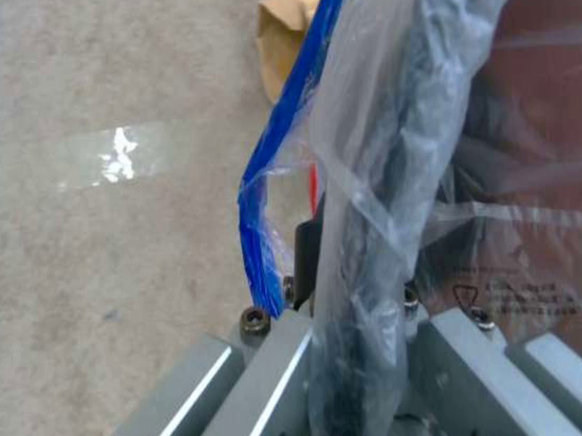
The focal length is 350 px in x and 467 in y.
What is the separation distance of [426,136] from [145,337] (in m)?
0.395

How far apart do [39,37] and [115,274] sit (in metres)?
0.200

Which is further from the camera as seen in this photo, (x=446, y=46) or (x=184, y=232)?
(x=184, y=232)

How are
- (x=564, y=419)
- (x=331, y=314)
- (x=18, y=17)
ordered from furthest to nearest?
(x=18, y=17) → (x=331, y=314) → (x=564, y=419)

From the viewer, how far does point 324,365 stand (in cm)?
8.5

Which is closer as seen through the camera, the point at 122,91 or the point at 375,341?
the point at 375,341

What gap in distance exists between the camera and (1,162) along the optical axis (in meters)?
0.365

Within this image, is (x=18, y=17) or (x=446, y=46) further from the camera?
(x=18, y=17)

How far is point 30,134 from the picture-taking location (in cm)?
36.9

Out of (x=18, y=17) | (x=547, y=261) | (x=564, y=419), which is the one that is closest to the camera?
(x=564, y=419)

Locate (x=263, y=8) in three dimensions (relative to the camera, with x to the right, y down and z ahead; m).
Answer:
(-0.032, -0.184, 0.402)

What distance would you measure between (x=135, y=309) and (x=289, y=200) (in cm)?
19.9

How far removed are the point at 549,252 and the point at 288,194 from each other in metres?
0.294

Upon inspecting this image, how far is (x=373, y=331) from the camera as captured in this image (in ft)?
0.256

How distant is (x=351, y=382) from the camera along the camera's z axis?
0.082 meters

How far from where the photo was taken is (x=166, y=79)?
395 millimetres

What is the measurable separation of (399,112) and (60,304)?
1.365 feet

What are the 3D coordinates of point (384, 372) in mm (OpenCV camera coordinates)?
(22, 27, 81)

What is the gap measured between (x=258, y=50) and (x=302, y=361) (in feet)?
1.244

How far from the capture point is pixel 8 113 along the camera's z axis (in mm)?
364

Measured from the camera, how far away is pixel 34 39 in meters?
0.366

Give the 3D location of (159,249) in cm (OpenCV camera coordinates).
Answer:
(-14.9, 2.7, 39.9)

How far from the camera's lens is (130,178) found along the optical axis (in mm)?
391
